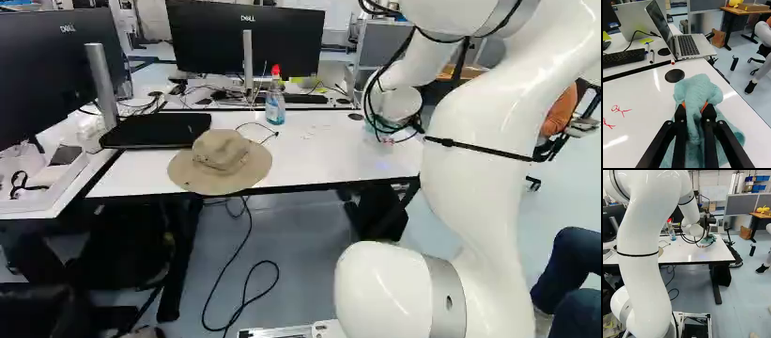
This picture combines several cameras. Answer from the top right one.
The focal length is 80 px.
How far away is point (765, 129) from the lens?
0.216 metres

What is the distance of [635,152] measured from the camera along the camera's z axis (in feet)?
0.701

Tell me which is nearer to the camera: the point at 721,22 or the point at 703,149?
the point at 703,149

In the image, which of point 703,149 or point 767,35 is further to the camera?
point 767,35

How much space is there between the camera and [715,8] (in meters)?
1.794

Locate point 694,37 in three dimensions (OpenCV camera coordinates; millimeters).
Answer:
(53, -341, 616)

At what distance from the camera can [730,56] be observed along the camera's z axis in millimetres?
1816

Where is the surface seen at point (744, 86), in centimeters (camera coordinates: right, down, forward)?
(91.4, 4.1, 126.0)

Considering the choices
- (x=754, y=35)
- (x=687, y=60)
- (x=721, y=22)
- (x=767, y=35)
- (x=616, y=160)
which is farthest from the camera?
(x=754, y=35)

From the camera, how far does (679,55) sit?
46.2 centimetres

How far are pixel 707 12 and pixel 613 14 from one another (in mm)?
2006

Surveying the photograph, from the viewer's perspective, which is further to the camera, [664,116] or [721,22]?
[721,22]

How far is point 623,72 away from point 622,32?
338 millimetres

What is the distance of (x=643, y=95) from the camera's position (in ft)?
1.090

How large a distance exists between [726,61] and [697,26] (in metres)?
1.103

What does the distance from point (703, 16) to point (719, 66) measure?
122.6 cm

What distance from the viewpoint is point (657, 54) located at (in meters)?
0.515

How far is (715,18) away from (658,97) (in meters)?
2.417

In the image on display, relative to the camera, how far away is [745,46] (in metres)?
2.074

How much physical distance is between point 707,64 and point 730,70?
1317mm

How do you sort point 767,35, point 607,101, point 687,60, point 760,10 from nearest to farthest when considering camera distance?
point 607,101, point 687,60, point 767,35, point 760,10

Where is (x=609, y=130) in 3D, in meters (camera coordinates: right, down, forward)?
(-0.227, 0.139, 0.255)

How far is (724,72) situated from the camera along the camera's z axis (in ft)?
4.936
